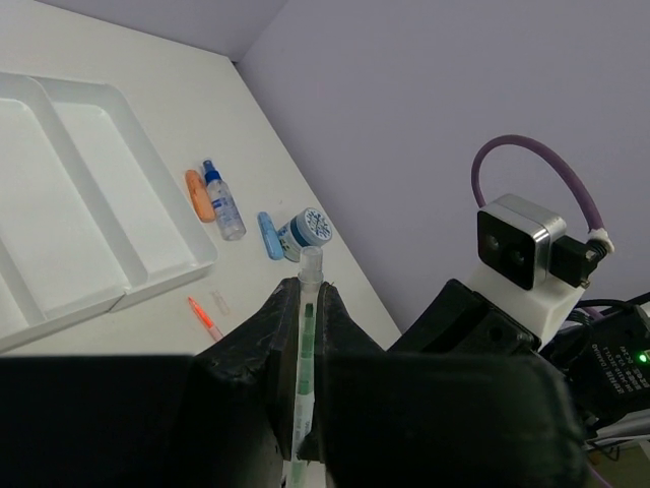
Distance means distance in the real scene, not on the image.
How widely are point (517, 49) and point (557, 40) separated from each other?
2.21 inches

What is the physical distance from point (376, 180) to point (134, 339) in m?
0.547

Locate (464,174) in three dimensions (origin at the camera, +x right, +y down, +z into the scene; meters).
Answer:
(0.253, -0.133, 0.721)

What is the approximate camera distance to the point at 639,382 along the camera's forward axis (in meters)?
0.227

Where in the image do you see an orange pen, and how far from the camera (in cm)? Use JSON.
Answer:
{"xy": [205, 318], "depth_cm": 47.0}

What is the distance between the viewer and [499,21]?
2.125 ft

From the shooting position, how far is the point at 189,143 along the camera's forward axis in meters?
0.615

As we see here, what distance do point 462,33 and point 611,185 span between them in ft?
1.147

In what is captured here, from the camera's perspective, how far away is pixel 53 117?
433 millimetres

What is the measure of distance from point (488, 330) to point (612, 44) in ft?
2.013

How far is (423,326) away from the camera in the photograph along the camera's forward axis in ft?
0.743

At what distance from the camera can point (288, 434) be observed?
95 millimetres

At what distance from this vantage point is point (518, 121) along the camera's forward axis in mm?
664

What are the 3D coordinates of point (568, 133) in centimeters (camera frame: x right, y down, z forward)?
(39.1, -18.3, 63.5)

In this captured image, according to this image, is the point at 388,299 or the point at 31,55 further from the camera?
the point at 388,299

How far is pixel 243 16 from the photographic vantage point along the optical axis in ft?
2.552

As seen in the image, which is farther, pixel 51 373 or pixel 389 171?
pixel 389 171

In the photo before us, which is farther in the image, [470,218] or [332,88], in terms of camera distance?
[332,88]
